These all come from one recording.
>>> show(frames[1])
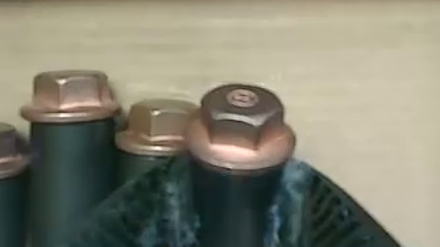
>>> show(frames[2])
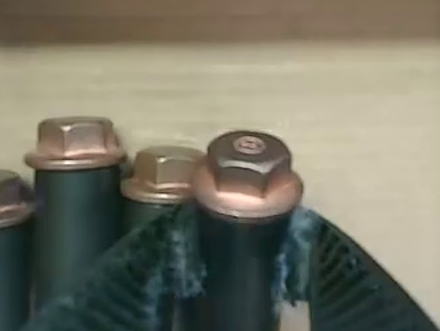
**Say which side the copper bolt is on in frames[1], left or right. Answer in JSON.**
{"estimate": "left"}

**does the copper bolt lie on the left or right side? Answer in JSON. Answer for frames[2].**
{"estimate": "left"}

